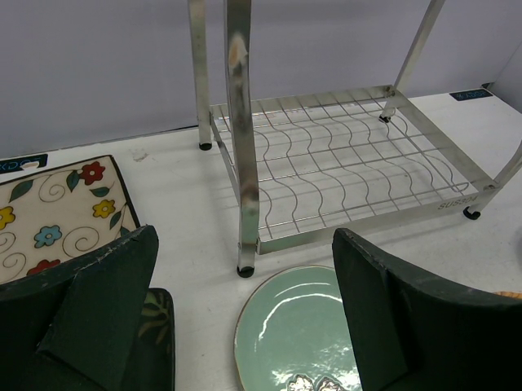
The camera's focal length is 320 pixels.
are my fingertips right of the cream floral plate seen at 62,212? Format: JSON -> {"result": true}
Quick one: in the image, is the cream floral plate seen at 62,212 down or up from the teal plate seen at 292,344? Format: JSON -> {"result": "up"}
Which direction, right or left, gets the teal plate seen at 292,344 over to the cream floral plate seen at 62,212? Format: JSON -> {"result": "left"}
